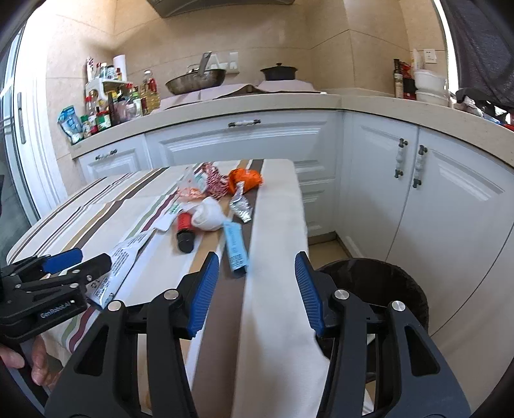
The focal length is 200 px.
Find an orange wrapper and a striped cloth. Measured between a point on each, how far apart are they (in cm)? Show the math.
Orange wrapper: at (252, 177), depth ≈ 32.8 cm
Striped cloth: at (256, 360), depth ≈ 10.8 cm
Difference across the image ≈ 15.7 cm
Depth difference = 32.8 - 10.8 = 22.0 cm
Straight-line distance = √(difference across the image² + depth difference²) = √(15.7² + 22.0²) = 27.0 cm
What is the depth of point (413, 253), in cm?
44.7
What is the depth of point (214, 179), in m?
0.338
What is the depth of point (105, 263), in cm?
13.8
